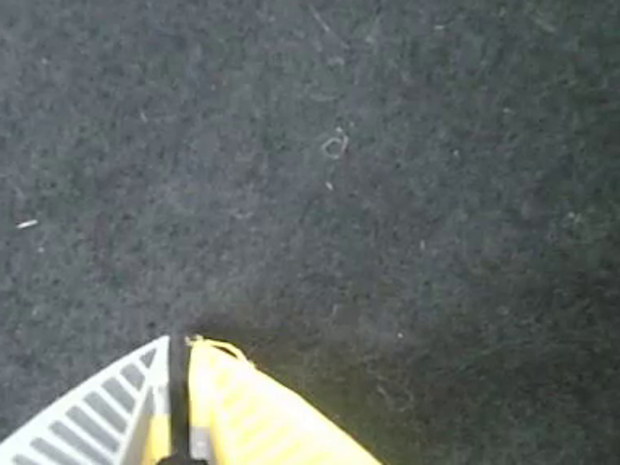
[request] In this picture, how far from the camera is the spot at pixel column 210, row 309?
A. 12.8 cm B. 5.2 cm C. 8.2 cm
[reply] A.
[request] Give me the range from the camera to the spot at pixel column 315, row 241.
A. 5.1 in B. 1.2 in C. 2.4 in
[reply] A.
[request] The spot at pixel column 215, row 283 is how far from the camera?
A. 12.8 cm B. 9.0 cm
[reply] A.
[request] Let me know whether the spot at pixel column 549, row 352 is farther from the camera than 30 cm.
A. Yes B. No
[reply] B.
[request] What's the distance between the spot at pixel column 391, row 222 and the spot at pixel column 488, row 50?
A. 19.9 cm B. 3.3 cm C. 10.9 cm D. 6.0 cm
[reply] B.
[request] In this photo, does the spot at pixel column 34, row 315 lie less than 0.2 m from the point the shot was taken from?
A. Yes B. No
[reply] A.
